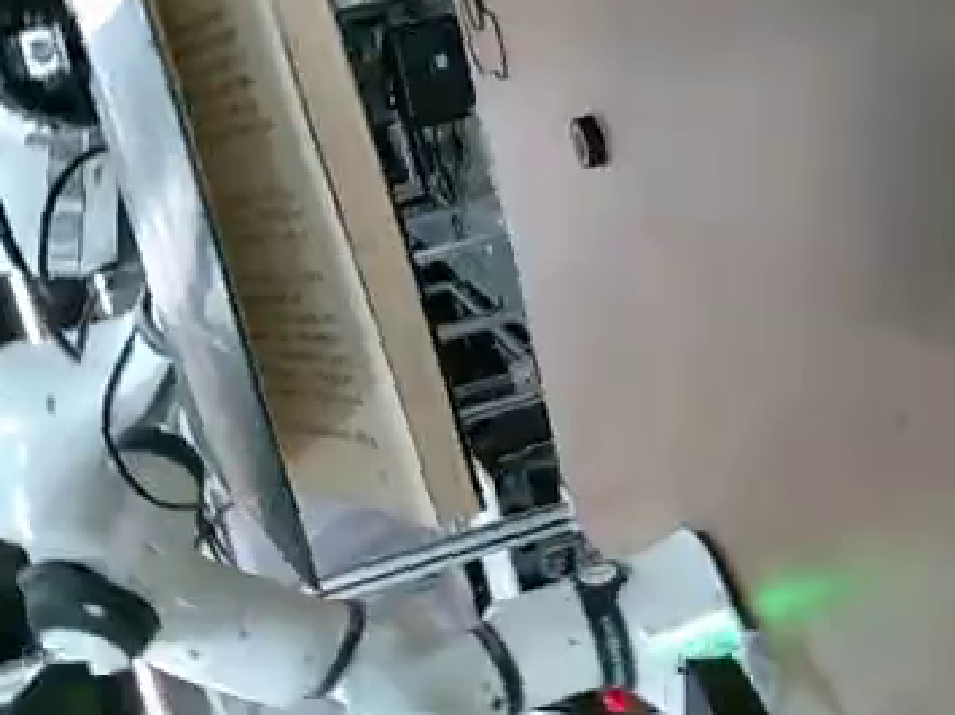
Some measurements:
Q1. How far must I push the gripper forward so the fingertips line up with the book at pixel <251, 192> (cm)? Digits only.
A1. 14.9

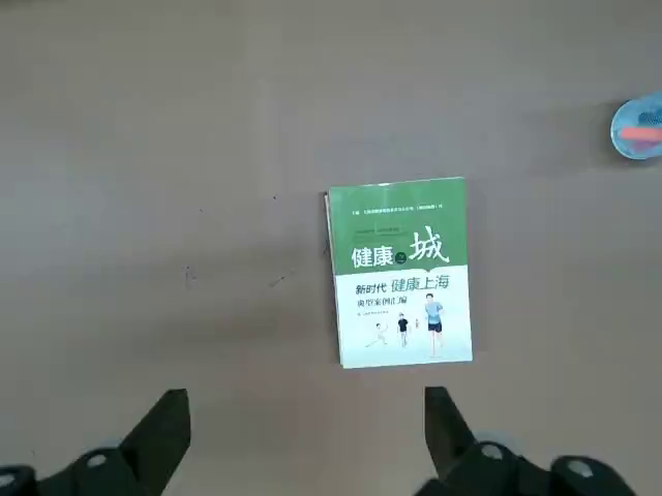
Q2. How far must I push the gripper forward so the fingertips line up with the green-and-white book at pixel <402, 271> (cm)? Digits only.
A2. 36.4

